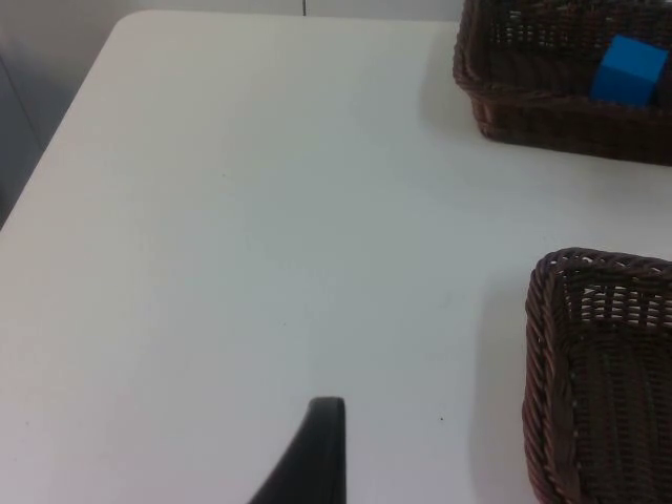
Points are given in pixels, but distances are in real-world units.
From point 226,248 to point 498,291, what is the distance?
217 millimetres

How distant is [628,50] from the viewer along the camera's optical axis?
579mm

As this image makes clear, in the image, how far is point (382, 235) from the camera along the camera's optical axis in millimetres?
530

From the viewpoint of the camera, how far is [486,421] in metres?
0.423

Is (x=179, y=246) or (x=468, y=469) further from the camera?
(x=179, y=246)

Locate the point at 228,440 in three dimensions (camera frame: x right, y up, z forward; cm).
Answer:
(-7.1, -11.3, 41.4)

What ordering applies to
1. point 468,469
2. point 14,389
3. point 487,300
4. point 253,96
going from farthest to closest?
1. point 253,96
2. point 487,300
3. point 14,389
4. point 468,469

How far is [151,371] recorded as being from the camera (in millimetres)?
447

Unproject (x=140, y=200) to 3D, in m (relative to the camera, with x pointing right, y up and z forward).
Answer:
(-0.171, 0.055, 0.556)

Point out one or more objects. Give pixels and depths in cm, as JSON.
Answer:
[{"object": "blue cube", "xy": [633, 70], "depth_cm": 56.3}]

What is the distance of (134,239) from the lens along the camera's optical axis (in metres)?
0.525

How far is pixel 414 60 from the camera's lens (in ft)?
2.282

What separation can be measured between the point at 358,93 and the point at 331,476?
1.992ft

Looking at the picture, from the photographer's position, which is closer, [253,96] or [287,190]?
[287,190]

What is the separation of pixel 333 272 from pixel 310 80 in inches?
10.25

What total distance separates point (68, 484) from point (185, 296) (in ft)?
0.496

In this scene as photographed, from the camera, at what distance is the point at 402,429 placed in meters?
0.419

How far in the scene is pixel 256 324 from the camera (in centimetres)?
47.2
